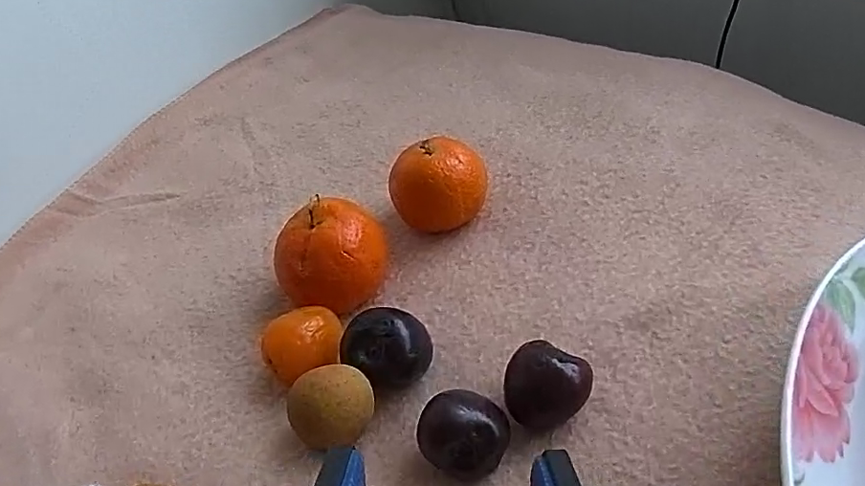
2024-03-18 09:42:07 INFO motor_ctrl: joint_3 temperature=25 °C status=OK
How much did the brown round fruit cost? Can't tell from the photo.
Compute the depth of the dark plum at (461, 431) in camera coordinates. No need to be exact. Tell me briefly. I'd estimate 0.15 metres.
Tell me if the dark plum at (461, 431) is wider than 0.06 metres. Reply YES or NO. NO
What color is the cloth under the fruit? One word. Pink
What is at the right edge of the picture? It is part of a white dish with a pink flower design.
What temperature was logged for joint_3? The logged temperature for joint_3 was 25 °C.
